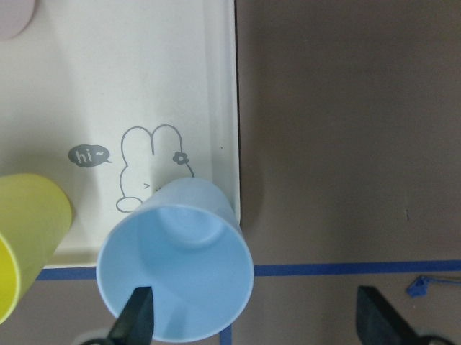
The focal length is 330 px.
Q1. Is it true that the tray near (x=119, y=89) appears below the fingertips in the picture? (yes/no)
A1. No.

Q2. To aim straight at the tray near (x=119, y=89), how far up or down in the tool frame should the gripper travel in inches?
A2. Just 4.2 inches up.

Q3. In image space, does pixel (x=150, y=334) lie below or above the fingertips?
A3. Pixel (x=150, y=334) appears below the fingertips in the shot.

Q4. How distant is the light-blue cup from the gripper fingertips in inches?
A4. Distance is 3.8 inches.

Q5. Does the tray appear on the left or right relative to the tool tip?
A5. It's left for the tray.

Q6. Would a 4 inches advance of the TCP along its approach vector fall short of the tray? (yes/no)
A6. no

